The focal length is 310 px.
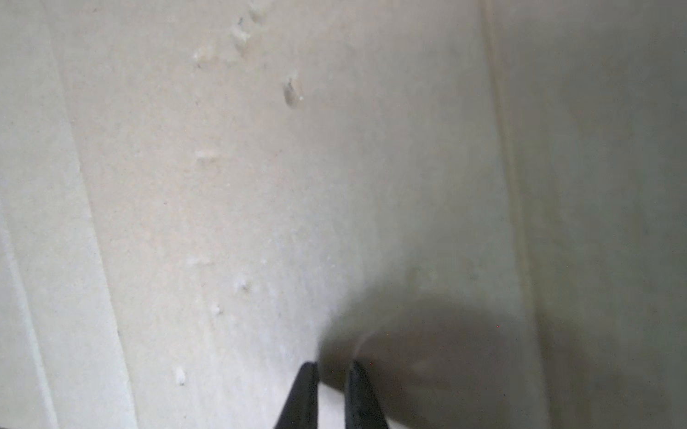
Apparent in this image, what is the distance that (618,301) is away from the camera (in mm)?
75

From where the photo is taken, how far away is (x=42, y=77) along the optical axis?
12.4cm

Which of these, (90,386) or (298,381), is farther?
(90,386)

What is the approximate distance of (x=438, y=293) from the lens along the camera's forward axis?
87 mm

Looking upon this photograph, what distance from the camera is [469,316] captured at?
0.09m

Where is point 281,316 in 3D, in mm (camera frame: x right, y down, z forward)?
(-21, 31, 103)

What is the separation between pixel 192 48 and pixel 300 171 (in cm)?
5.4

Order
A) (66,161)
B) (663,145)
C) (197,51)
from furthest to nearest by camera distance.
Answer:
(66,161) → (197,51) → (663,145)

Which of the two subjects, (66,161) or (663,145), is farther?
(66,161)

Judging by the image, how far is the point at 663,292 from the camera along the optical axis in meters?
0.07

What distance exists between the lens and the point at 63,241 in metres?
0.13

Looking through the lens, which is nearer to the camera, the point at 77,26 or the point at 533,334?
the point at 533,334

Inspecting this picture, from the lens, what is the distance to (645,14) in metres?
0.07

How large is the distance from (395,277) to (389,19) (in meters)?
0.07

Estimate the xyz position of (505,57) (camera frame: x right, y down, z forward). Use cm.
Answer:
(3.8, -3.5, 7.4)

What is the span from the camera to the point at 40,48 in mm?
122

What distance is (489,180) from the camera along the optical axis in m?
0.08

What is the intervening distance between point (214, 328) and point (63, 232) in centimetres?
8.6

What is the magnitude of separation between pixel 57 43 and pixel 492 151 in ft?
0.54

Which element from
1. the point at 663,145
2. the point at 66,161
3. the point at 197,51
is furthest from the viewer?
the point at 66,161

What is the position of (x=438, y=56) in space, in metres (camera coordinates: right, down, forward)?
(0.024, -0.038, 0.078)

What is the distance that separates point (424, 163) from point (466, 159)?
0.01 metres

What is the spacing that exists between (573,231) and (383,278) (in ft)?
0.16
